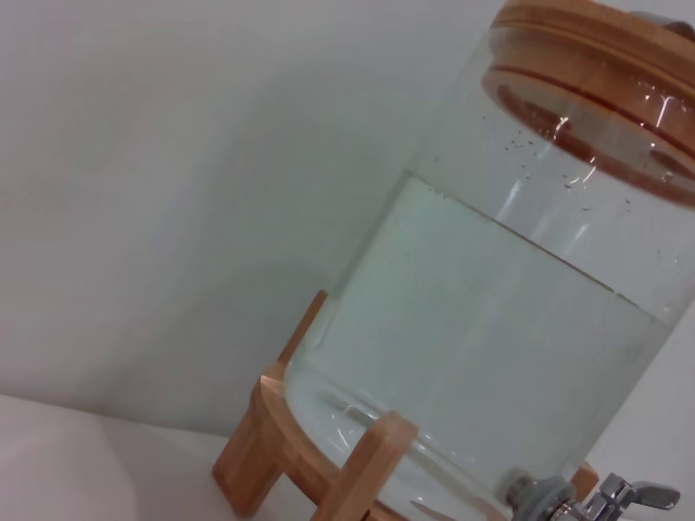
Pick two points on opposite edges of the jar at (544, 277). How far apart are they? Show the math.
Real span ≈ 13.5 cm
Edge pixels: (394, 188), (660, 345)
Span in the image = √((660 − 394)² + (345 − 188)²) = 309 px
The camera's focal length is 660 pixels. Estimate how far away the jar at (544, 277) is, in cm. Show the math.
Distance = focal length × real span / span in the image = 660 × 13.5 / 309 = 28.8 cm
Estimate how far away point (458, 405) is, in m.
0.288
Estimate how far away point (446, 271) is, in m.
0.282
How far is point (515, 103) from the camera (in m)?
0.279
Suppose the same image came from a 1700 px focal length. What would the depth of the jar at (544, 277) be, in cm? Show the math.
Distance = focal length × real span / span in the image = 1700 × 13.5 / 309 = 74.3 cm
